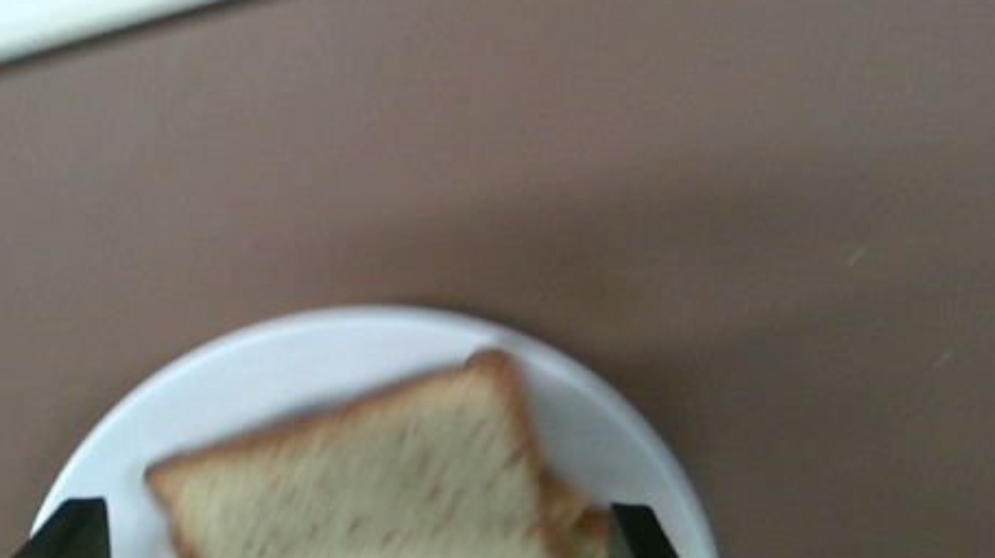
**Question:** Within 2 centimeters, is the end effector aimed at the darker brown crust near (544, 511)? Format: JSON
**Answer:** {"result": false}

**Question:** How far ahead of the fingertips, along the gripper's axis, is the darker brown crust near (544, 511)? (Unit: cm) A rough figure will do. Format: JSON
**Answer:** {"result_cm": 7}

